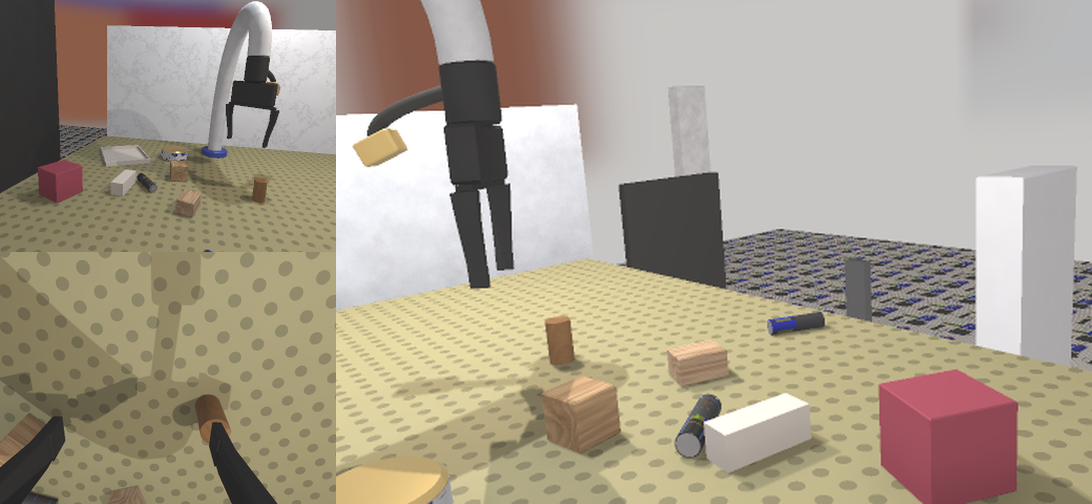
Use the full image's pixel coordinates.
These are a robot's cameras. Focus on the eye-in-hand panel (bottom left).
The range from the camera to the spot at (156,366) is 24.6 centimeters.
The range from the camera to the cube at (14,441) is 23.3 centimeters.
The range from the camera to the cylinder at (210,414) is 22.3 centimeters.
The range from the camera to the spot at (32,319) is 22.8 centimeters.
